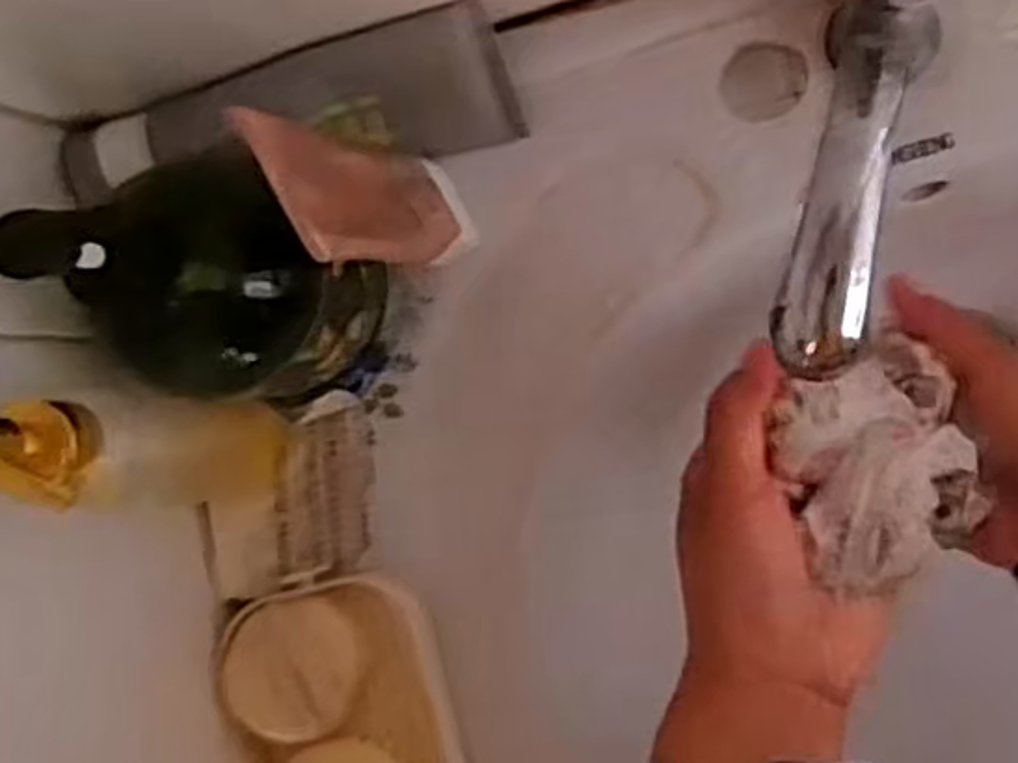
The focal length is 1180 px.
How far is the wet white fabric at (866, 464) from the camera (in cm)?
41.8
